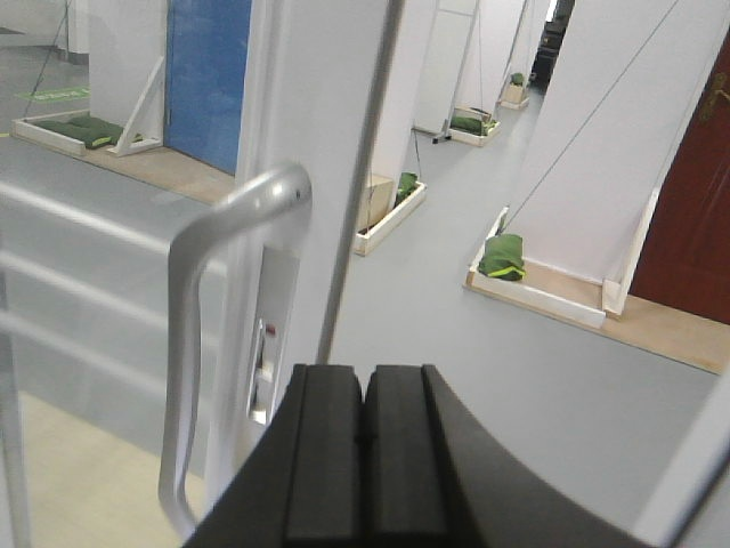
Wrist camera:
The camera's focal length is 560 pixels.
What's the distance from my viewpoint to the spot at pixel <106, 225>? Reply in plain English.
That's 16.9 inches.
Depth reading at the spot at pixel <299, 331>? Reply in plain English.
16.4 inches.
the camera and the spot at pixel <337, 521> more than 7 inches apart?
no
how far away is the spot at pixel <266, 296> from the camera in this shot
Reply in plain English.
Roughly 16.4 inches.
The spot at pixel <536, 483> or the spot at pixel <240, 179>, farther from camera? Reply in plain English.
The spot at pixel <240, 179> lies farther out.
